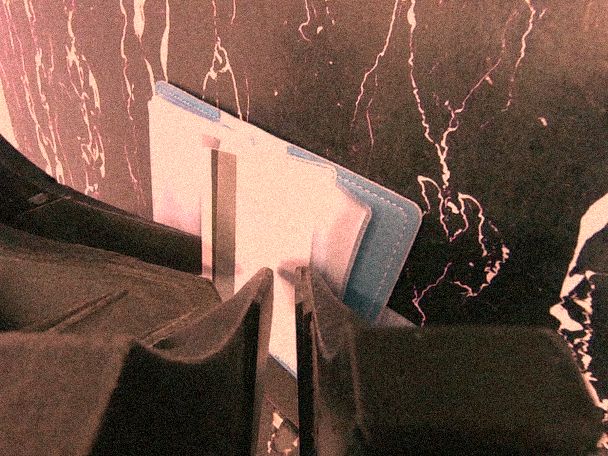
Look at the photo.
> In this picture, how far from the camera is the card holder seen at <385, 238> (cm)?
12.3
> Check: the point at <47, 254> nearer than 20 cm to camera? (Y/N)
Y
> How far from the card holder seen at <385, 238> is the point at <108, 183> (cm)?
24.5
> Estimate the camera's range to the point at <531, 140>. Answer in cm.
9.0
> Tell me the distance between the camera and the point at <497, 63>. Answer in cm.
9.1
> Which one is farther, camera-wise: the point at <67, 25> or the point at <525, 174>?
point at <67, 25>
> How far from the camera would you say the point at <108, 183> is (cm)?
28.7
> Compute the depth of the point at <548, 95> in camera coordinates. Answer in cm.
8.6
